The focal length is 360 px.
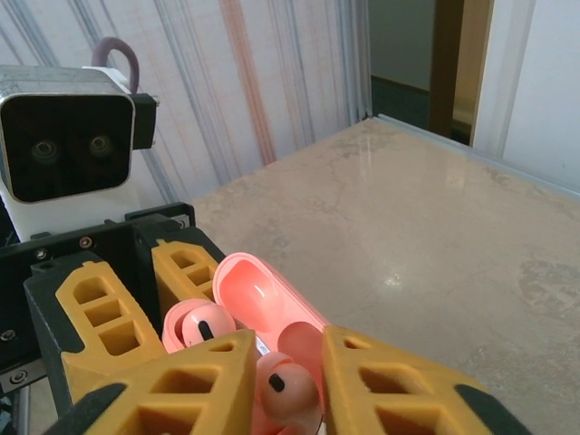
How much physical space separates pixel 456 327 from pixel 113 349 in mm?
357

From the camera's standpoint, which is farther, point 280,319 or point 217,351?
point 280,319

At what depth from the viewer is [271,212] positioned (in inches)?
23.11

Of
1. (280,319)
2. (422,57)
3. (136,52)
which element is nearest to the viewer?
(280,319)

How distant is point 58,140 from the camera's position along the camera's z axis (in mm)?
121

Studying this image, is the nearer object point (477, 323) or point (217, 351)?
point (217, 351)

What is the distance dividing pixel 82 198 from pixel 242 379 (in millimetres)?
113

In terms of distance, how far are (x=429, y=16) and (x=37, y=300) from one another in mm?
2754

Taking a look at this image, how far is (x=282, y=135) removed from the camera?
0.778m

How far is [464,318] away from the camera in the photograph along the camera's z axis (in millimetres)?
378

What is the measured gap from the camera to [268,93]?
2.349ft

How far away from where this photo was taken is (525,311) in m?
0.371

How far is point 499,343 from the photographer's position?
350 mm

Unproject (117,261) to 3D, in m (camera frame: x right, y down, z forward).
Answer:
(-0.077, 0.020, 0.155)

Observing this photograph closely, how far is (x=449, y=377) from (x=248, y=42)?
688mm

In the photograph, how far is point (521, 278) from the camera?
402mm

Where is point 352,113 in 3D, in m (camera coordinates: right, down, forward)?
(0.145, -0.243, 0.835)

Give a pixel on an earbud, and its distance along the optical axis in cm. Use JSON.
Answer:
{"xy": [290, 391], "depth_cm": 8.5}
